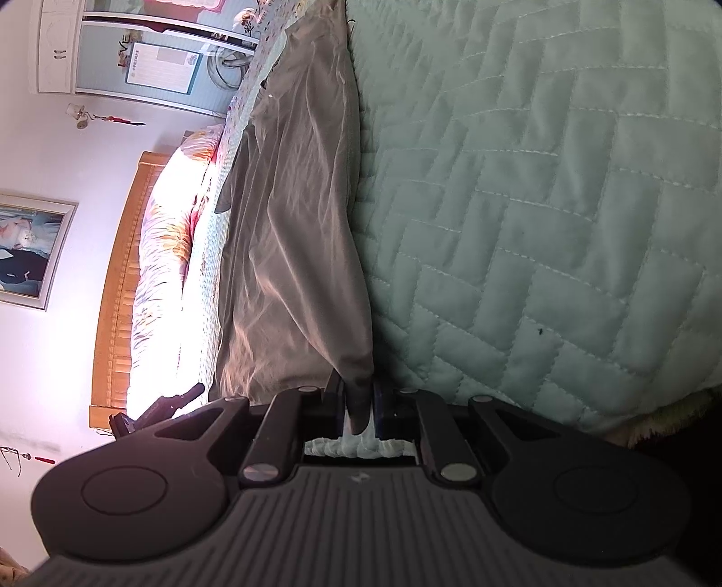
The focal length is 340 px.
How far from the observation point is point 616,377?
66mm

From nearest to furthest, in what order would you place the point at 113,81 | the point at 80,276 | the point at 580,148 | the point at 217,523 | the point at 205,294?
the point at 217,523 → the point at 580,148 → the point at 205,294 → the point at 80,276 → the point at 113,81

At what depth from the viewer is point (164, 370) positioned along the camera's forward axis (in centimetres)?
118.3

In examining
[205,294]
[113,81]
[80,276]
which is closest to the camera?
[205,294]

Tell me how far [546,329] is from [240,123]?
1.06m

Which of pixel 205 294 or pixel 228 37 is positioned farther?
pixel 228 37

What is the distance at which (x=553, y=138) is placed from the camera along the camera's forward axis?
3.33 inches

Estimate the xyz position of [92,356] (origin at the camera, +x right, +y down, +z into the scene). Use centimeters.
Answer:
(-149.0, 34.3, 140.1)

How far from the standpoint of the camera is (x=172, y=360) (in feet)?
3.98

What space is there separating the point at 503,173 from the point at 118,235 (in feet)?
6.87

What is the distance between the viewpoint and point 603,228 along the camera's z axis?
7.1 centimetres

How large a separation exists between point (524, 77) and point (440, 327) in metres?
0.10

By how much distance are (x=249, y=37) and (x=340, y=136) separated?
2.59m

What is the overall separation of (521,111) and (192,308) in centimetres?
131.8

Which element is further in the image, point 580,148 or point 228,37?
point 228,37

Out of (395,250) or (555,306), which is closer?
(555,306)

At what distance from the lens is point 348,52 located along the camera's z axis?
246 millimetres

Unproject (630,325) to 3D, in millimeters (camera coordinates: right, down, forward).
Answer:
(66, 8, 63)

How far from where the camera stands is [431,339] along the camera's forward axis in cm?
12.7

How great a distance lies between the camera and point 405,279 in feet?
0.47

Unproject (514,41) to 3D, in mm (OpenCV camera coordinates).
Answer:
(61, -102, 97)

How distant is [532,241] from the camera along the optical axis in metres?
0.09

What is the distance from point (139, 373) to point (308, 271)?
1.34 metres
